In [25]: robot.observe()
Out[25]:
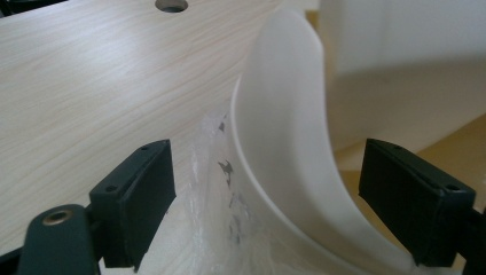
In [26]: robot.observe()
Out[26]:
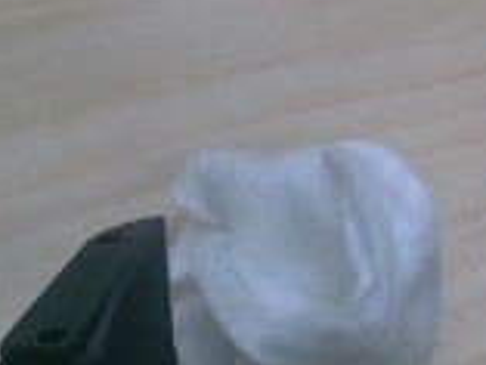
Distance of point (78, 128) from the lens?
14.4cm.
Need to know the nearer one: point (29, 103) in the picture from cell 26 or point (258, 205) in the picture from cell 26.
Point (258, 205) in the picture from cell 26.
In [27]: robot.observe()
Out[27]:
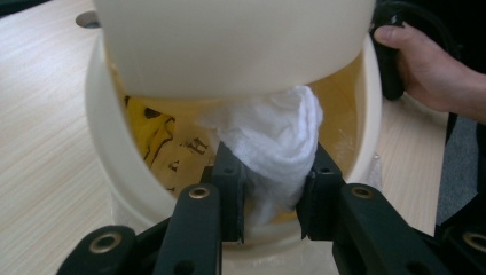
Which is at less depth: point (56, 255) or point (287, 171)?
Point (287, 171).
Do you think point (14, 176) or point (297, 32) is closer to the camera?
Point (297, 32).
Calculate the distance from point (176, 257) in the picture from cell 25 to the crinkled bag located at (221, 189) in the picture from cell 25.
6.4cm.
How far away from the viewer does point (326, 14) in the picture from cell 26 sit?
16.6cm.
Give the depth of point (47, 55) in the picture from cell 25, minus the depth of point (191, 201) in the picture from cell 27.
21.6cm.
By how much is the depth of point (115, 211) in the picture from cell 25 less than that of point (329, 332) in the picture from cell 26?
2.5cm.
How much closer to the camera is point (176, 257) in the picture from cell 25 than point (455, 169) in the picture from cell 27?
95.7cm.
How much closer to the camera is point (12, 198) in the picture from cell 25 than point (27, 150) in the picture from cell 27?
4.5cm.
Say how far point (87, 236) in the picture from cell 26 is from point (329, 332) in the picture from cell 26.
6.2cm.
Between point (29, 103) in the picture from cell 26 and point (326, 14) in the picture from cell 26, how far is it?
7.3cm.
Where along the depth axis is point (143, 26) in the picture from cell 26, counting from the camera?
15.8cm.
